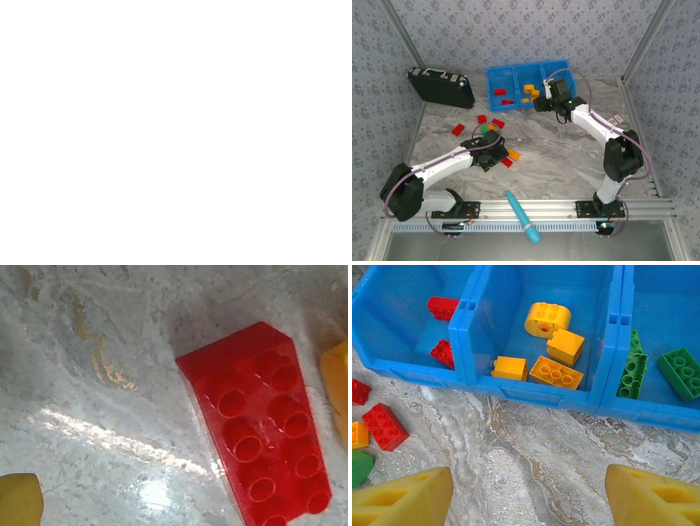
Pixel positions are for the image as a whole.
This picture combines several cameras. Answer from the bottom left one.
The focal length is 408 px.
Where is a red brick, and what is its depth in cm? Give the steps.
Position in the image: (255, 430)
Endpoints: (218, 450), (311, 411)
Apparent size = √((311 - 218)² + (450 - 411)²) = 101 px
Actual size ≈ 3.0 cm
Distance from the camera = focal length × actual size / apparent size = 408 × 3.0 / 101 = 12.1 cm
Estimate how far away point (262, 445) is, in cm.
12.0
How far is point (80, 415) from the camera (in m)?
0.123
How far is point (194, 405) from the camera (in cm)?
13.3
